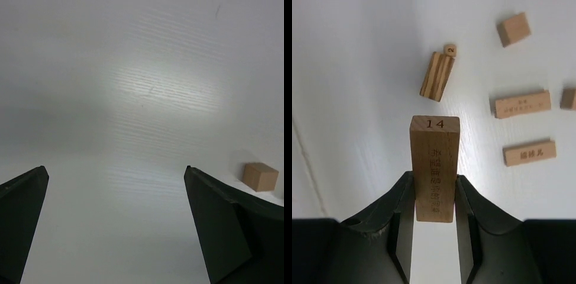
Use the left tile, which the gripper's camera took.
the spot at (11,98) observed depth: 232 mm
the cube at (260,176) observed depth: 318 mm
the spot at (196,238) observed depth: 362 mm
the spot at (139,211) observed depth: 319 mm
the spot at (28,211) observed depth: 115 mm
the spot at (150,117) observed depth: 279 mm
